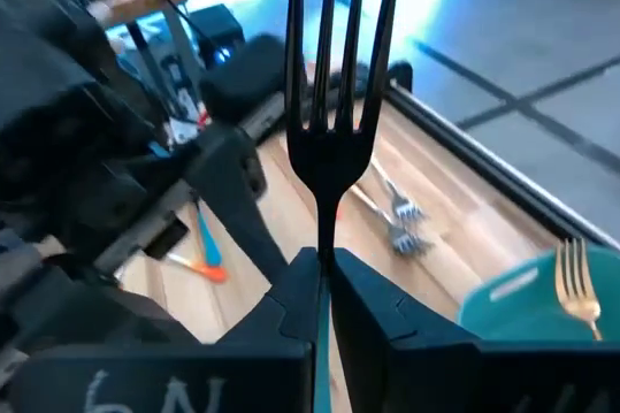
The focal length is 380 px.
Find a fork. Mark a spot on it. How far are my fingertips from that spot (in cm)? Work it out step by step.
Where the fingertips would meet: pixel (332, 267), depth ≈ 10.9 cm
Fork: pixel (575, 291), depth ≈ 29.6 cm
Ahead = object depth - fingertip depth = 29.6 - 10.9 = 18.7 cm
Right of the fingertips ≈ 21.3 cm
Down from the fingertips ≈ 5.2 cm
Straight-line distance = sqrt(ahead^2 + right^2 + down^2) = sqrt(18.7^2 + 21.3^2 + 5.2^2) = 28.8 cm
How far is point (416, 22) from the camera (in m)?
2.648
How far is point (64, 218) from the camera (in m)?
0.139
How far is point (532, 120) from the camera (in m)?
1.752
